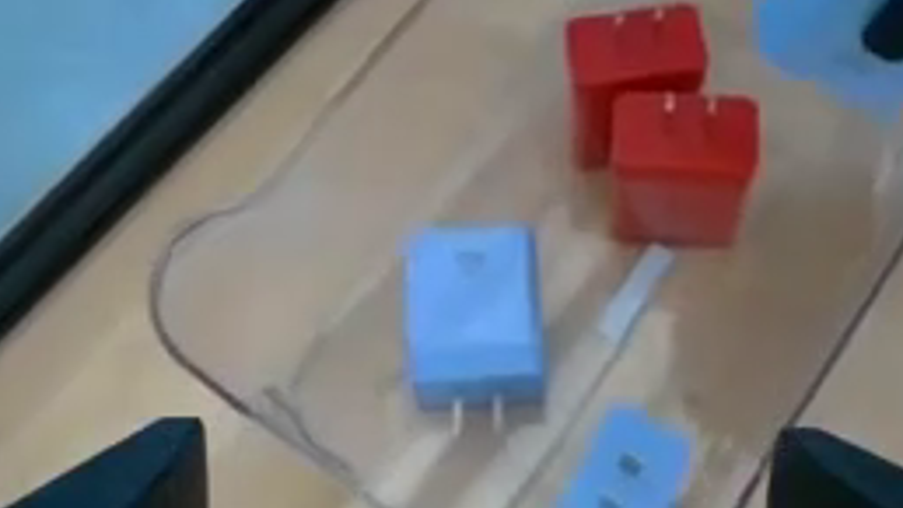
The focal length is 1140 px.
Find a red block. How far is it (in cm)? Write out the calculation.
Location: (635, 50)
Opposite edges: (573, 91), (702, 79)
Apparent size = √((702 - 573)² + (91 - 79)²) = 130 px
Physical size ≈ 4.2 cm
Depth = focal length × physical size / apparent size = 1140 × 4.2 / 130 = 36.8 cm
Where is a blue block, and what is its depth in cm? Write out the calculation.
Location: (474, 264)
Opposite edges: (465, 225), (479, 403)
Apparent size = √((479 - 465)² + (403 - 225)²) = 179 px
Physical size ≈ 6.1 cm
Depth = focal length × physical size / apparent size = 1140 × 6.1 / 179 = 38.8 cm
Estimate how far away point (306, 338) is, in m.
0.42
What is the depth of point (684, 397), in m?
0.39
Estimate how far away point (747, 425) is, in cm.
38.1
